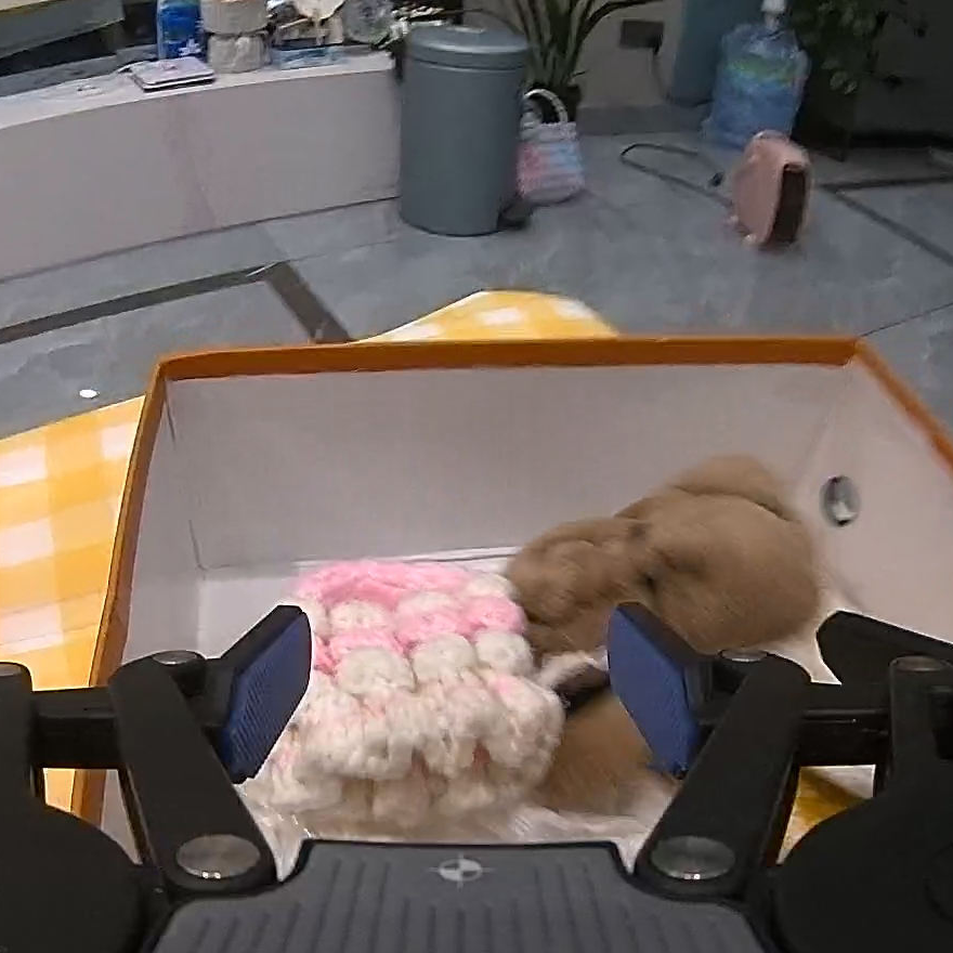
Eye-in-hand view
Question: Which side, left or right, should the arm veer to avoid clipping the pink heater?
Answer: left

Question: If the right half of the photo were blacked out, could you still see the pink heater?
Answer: no

